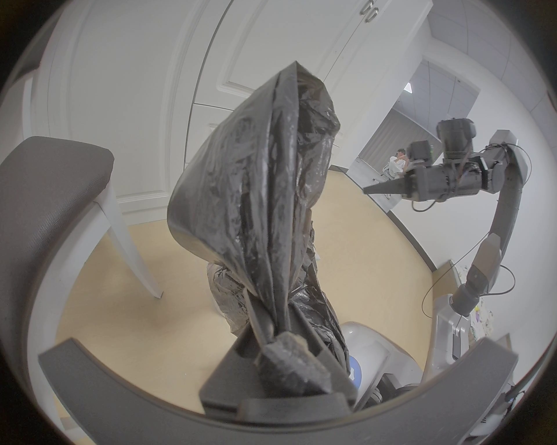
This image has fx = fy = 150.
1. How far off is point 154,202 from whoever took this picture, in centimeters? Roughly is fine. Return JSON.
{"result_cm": 43}
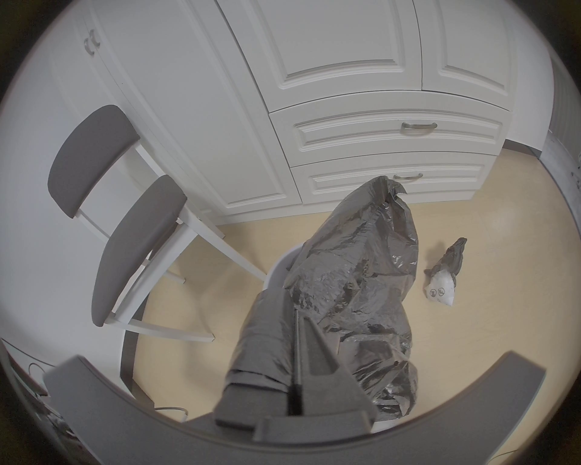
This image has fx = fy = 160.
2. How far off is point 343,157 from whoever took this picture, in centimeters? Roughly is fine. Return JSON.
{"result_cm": 43}
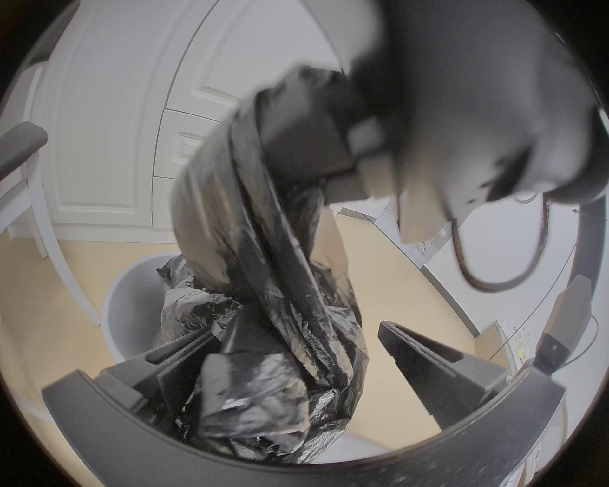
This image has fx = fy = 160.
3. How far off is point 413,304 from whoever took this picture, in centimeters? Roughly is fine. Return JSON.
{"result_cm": 107}
